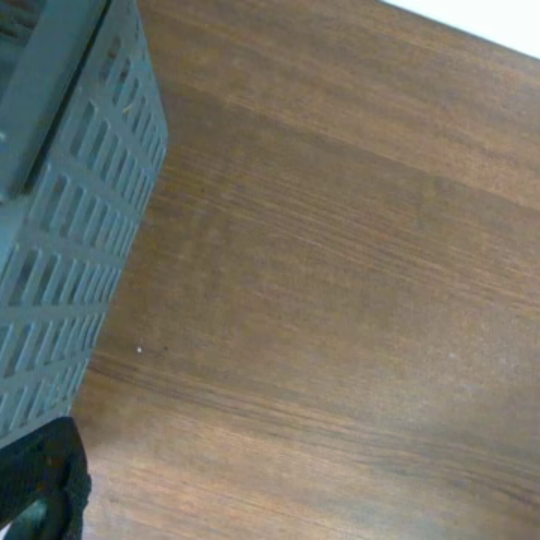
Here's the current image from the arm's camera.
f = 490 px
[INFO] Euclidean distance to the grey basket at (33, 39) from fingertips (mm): 176
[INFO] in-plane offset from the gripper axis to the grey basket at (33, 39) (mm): 106 left, 71 up
